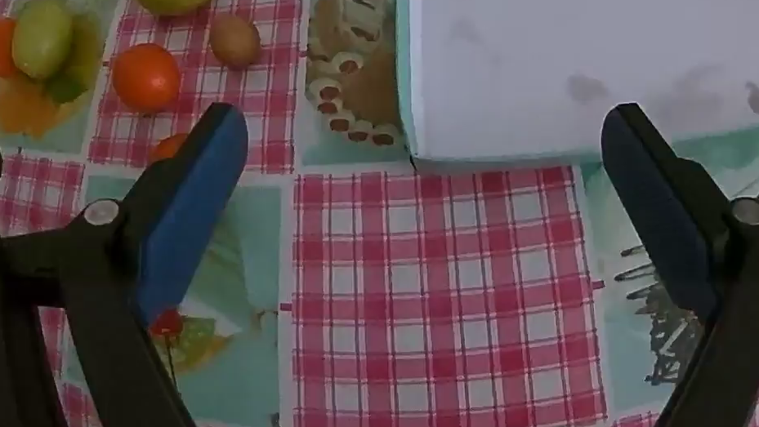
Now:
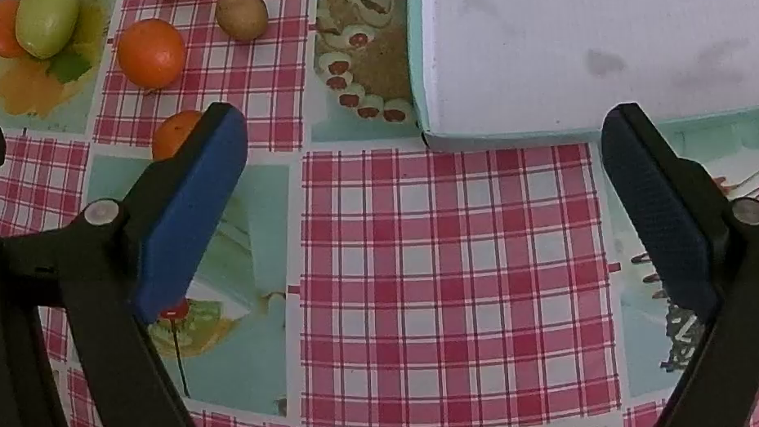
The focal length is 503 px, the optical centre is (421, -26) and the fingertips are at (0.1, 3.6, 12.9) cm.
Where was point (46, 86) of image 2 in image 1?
[41, 108]
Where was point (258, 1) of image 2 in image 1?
[250, 27]
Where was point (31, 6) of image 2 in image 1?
[27, 27]
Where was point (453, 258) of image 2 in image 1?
[440, 276]
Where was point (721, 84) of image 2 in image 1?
[701, 107]
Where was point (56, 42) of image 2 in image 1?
[52, 63]
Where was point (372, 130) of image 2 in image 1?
[362, 153]
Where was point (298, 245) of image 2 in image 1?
[290, 264]
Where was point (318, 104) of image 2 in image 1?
[309, 128]
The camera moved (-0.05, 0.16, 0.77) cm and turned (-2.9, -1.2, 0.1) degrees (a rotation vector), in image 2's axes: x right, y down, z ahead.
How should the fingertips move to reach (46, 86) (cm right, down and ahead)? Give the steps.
In image 1: (41, 108)
Lens distortion: too large to triangulate
Depth by eye ≈ 23.4 cm
Right of the camera ≈ -22.5 cm
Down from the camera ≈ 6.8 cm
Offset = (right, down, depth) − fingertips = (-22.5, 6.8, 23.4) − (0.1, 3.6, 12.9) = (-22.6, 3.2, 10.5) cm
Between the fingers? no
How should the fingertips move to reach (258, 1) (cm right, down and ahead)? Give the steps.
In image 1: (250, 27)
Lens distortion: small
Corrected for the turn = (250, 27) rotated by (2.9, 1.2, -0.1) degrees = (262, 1)
Parallax in x = 262 − 258 = 4 px, too small to triangulate
Depth by eye ≈ 23.2 cm
Right of the camera ≈ -7.8 cm
Down from the camera ≈ 1.3 cm
Offset = (right, down, depth) − fingertips = (-7.8, 1.3, 23.2) − (0.1, 3.6, 12.9) = (-7.9, -2.3, 10.3) cm
Between the fingers? no
